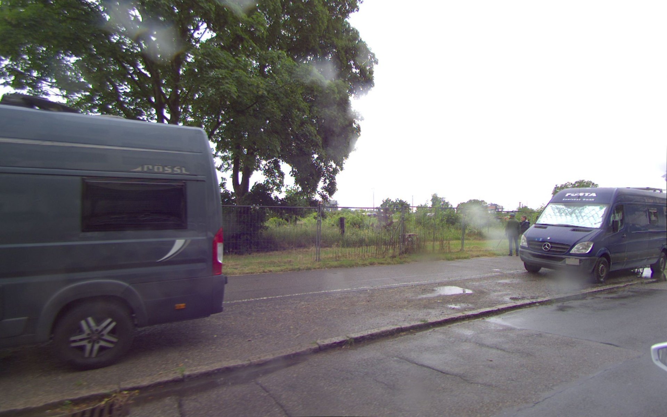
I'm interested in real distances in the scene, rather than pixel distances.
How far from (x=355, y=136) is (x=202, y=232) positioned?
17113 mm

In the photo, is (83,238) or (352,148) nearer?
(83,238)

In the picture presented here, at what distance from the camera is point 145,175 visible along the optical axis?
3933 millimetres

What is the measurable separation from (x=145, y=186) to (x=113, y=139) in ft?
1.90

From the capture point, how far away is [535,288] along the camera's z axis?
26.3 feet

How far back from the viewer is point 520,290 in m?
7.82

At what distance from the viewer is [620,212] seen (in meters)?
9.82

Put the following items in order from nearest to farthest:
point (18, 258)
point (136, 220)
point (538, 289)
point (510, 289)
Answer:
point (18, 258) → point (136, 220) → point (538, 289) → point (510, 289)

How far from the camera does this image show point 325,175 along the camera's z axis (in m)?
17.5

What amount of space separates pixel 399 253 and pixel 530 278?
457cm

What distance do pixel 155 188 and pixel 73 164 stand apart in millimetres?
801

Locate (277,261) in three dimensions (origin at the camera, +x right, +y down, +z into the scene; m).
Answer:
(-1.88, 1.58, 11.03)

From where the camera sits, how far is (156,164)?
3.97 m

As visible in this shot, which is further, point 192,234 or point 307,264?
point 307,264

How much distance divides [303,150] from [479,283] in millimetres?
7214

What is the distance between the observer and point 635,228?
1030cm

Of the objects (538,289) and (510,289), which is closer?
(538,289)

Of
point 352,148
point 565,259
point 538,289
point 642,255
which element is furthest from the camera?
point 352,148

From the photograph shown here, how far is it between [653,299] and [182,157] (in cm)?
906

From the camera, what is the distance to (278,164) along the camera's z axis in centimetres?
1497

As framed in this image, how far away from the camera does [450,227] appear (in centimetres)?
2643

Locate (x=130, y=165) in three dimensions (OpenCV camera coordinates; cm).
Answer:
(-231, -50, 384)

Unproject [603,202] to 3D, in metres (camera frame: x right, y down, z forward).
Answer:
(7.49, -0.22, 9.57)
